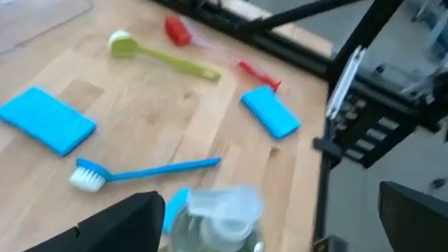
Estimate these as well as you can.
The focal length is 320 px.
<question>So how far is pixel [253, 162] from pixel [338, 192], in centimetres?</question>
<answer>125.4</answer>
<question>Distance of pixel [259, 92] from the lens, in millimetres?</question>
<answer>588</answer>
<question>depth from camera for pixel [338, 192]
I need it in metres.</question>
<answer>1.591</answer>
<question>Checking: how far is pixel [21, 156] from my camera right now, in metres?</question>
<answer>0.398</answer>
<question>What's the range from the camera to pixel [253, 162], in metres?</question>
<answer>0.498</answer>
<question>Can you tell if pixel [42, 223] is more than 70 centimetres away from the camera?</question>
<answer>No.</answer>
